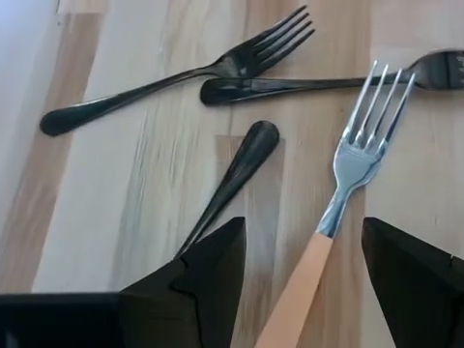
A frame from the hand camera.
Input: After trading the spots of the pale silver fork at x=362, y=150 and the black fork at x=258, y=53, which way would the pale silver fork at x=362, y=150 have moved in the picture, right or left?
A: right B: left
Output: B: left
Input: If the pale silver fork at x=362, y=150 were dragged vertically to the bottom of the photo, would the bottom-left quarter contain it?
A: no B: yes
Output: A: no
